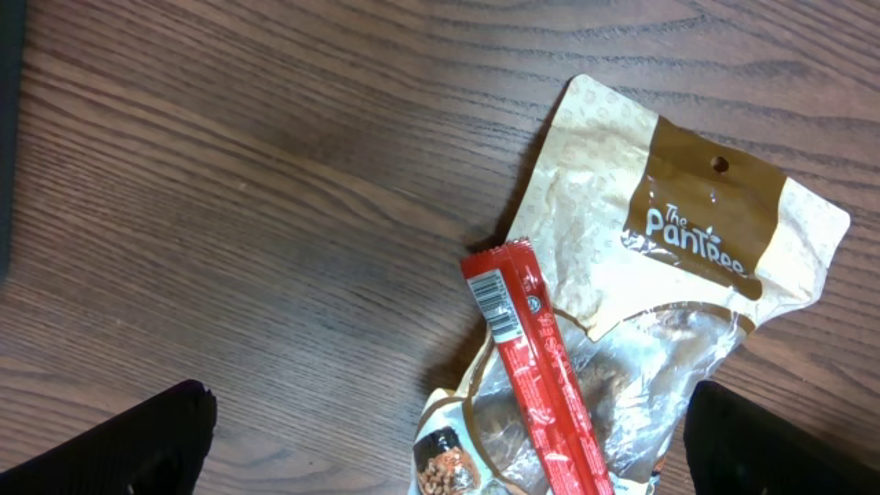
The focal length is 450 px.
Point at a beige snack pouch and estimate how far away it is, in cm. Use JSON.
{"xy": [685, 241], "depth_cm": 19.3}
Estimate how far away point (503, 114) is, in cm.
20.1
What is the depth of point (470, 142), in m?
0.205
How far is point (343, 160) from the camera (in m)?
0.207
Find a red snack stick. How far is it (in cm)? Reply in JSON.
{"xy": [502, 272], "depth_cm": 20.1}
